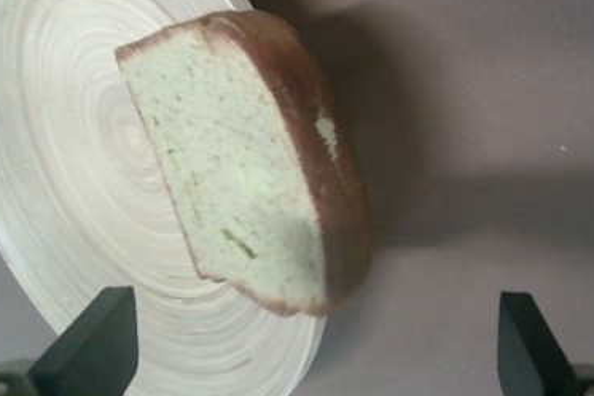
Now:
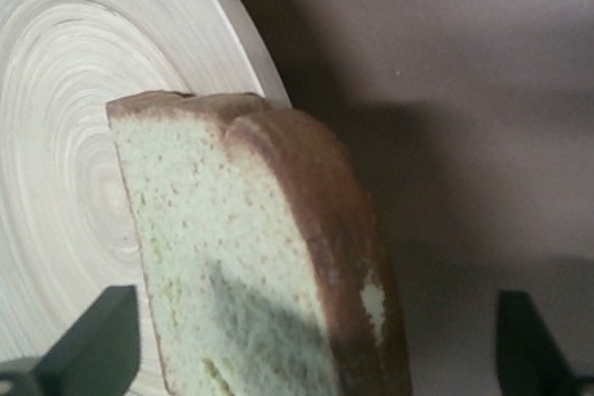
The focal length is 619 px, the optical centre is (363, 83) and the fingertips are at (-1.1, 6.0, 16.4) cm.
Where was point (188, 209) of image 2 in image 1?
[191, 108]
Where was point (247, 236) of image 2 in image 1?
[234, 107]
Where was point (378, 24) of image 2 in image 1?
out of view
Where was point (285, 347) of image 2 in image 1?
[272, 181]
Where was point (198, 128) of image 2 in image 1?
[187, 37]
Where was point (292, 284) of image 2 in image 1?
[268, 130]
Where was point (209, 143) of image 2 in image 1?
[196, 47]
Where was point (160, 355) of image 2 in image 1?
[189, 251]
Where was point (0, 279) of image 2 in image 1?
[47, 228]
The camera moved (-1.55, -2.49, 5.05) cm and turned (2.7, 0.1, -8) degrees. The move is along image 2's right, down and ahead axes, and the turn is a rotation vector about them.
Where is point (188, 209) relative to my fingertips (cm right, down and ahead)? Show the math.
Same point in image 1: (191, 108)
Lens distortion: small
Corrected for the turn = (191, 108) rotated by (-2.7, -0.1, 8) degrees = (186, 113)
Parallax in y = 113 - 209 = -96 px
Pixels from centre = 113 - 83 = 30 px
Depth = (focal length * move down - pixels from centre * move ahead) / parallax = (619 * (-2.49) - 30 * 5.05) / (-96) = (-1541.31 - 151.5) / (-96) = -1692.81 / (-96) = 17.6 cm
Right of the camera = (x - centre x) * depth / focal length = (188 - 363) * 17.6 / 619 = -5.0 cm
Down from the camera = (y - centre y) * depth / focal length = (209 - 83) * 17.6 / 619 = 3.6 cm
Offset = (right, down, depth) - fingertips = (-5.0, 3.6, 17.6) - (-1.1, 6.0, 16.4) = (-3.9, -2.4, 1.2) cm
Between the fingers? no
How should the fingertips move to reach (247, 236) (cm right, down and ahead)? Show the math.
Same point in image 1: (234, 107)
Lens distortion: small
Corrected for the turn = (234, 107) rotated by (-2.7, -0.1, 8) degrees = (228, 118)
Parallax in y = 118 - 236 = -118 px
Pixels from centre = 118 - 83 = 35 px
Depth = (focal length * move down - pixels from centre * move ahead) / parallax = (619 * (-2.49) - 35 * 5.05) / (-118) = (-1541.31 - 176.75) / (-118) = -1718.06 / (-118) = 14.6 cm
Right of the camera = (x - centre x) * depth / focal length = (247 - 363) * 14.6 / 619 = -2.7 cm
Down from the camera = (y - centre y) * depth / focal length = (236 - 83) * 14.6 / 619 = 3.6 cm
Offset = (right, down, depth) - fingertips = (-2.7, 3.6, 14.6) - (-1.1, 6.0, 16.4) = (-1.6, -2.4, -1.8) cm
Between the fingers? no
